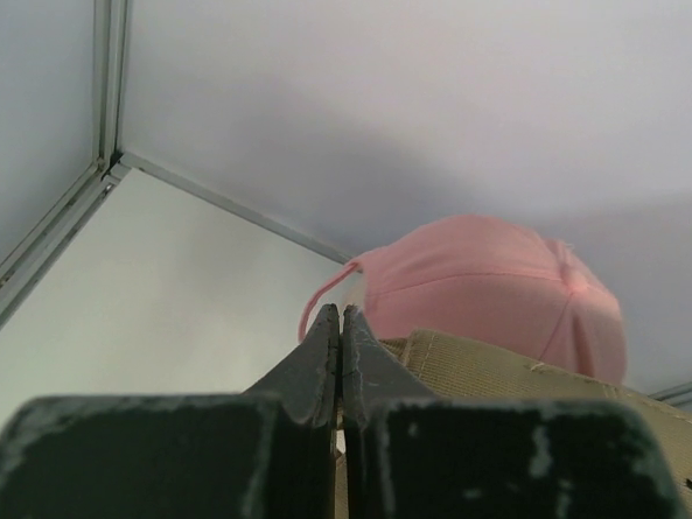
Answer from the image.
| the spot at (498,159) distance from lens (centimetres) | 61.5 |
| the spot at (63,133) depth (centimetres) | 60.6 |
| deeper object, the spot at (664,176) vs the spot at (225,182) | spot at (225,182) |
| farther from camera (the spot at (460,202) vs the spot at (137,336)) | spot at (460,202) |
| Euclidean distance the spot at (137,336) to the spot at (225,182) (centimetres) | 29.3 |
